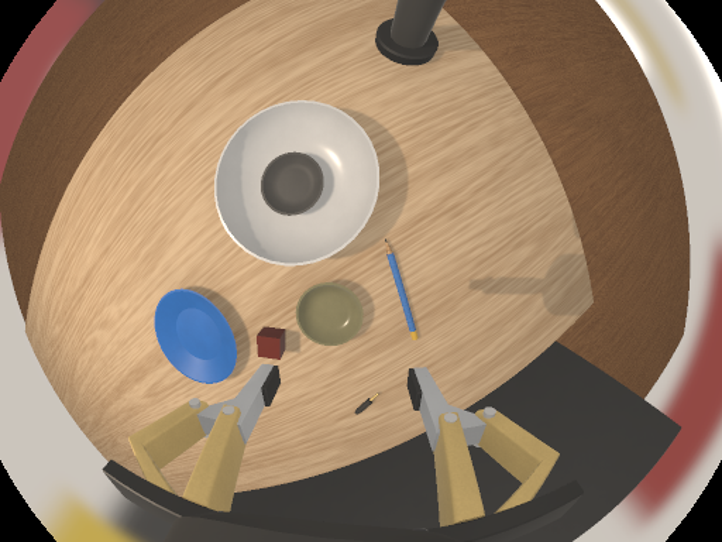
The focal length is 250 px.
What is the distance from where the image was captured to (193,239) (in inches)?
11.77

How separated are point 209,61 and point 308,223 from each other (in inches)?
12.75

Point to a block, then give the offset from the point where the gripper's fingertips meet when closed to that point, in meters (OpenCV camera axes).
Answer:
(271, 343), offset (-0.105, 0.043, 0.188)

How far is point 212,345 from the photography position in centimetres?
32.4

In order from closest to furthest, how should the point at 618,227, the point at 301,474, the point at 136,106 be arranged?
the point at 136,106 < the point at 301,474 < the point at 618,227

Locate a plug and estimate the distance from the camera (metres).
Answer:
(365, 404), 0.346 metres

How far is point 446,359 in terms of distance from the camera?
0.348m

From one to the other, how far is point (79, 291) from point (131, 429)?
371mm

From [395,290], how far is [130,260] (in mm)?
430

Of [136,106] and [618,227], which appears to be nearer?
[136,106]

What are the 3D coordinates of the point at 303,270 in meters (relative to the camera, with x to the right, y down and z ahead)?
(-0.072, -0.001, 0.314)

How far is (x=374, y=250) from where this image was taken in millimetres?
314

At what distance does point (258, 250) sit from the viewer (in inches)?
10.59

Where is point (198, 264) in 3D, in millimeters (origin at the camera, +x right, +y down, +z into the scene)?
(-229, -9, 306)

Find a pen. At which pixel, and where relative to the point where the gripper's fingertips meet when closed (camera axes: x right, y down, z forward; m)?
(401,291), offset (0.059, -0.023, 0.206)

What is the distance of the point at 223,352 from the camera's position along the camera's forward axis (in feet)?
1.058

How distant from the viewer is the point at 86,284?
29.7 centimetres

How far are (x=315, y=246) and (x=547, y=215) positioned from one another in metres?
0.352

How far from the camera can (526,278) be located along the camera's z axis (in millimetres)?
332

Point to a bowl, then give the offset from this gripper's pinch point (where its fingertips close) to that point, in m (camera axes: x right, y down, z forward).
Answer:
(329, 314), offset (-0.033, 0.006, 0.213)

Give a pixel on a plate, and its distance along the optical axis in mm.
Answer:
(195, 336), 320 mm

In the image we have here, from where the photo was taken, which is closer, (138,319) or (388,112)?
(388,112)
